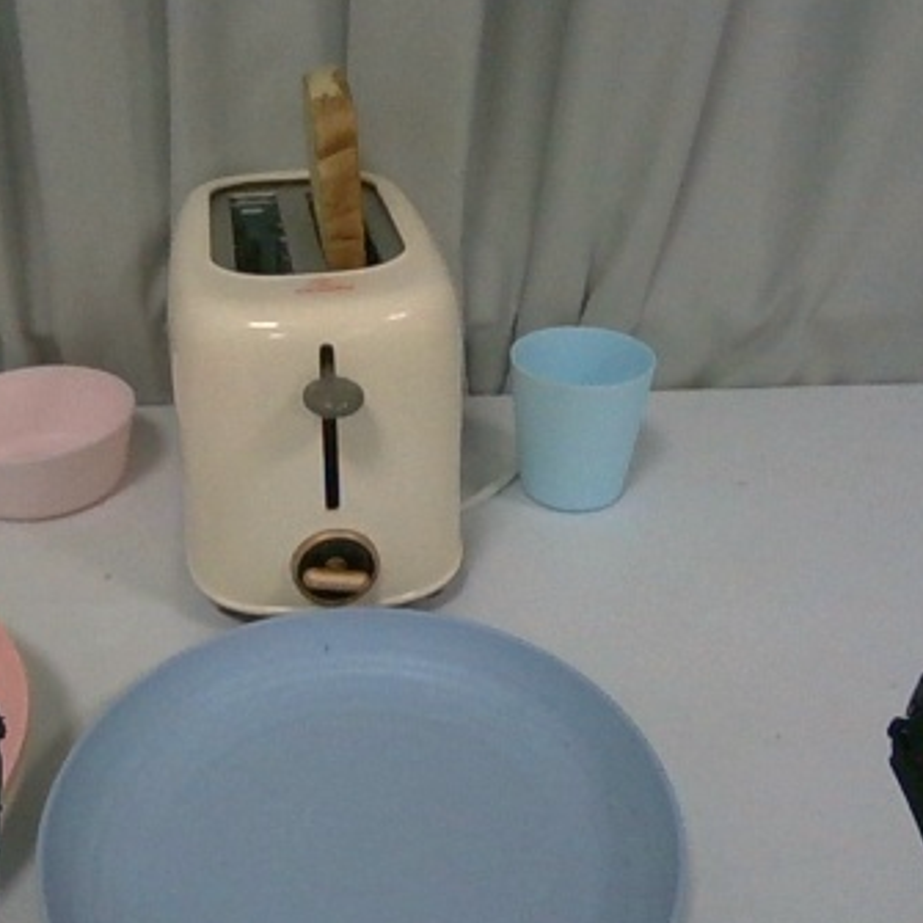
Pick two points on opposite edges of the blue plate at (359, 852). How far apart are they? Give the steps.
Actual size ≈ 22.0 cm
Opposite edges: (42, 861), (681, 861)
Size in the image = 681 - 42 = 639 px
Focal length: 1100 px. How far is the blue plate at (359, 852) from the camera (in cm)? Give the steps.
Distance = focal length × actual size / size in the image = 1100 × 22.0 / 639 = 37.9 cm
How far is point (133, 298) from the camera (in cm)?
66.0
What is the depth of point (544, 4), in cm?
58.8
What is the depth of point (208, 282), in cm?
47.9
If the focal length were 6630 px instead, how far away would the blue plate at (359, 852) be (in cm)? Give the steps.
Distance = focal length × actual size / size in the image = 6630 × 22.0 / 639 = 228.3 cm
